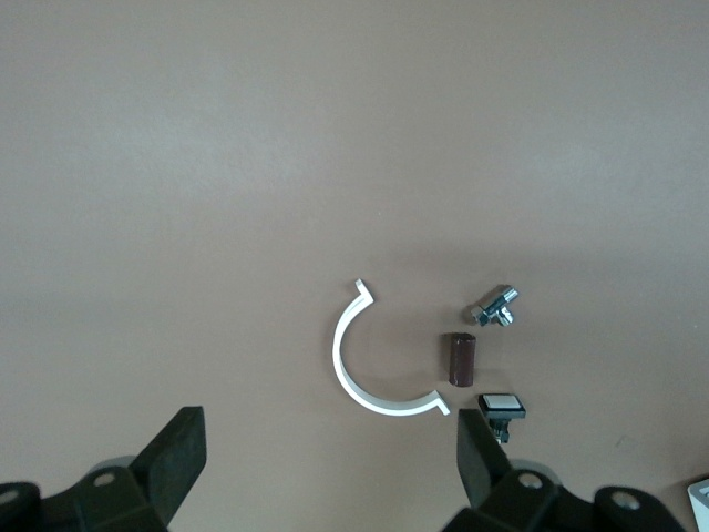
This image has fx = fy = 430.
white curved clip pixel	column 345, row 375
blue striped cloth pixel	not in view
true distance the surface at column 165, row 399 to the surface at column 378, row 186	380 mm
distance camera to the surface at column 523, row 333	539 mm
